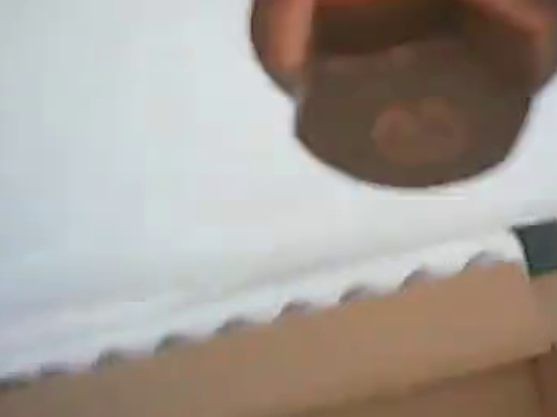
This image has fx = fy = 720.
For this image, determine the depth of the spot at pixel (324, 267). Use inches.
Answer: About 12.8 in
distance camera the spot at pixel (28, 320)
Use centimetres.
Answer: About 32.3 cm
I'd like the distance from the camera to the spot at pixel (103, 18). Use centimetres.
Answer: About 32.3 cm
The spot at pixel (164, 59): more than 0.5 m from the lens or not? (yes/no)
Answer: No
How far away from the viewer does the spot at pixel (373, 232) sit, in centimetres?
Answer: About 32.9 cm
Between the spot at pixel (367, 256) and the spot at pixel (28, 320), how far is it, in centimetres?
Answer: About 15.4 cm
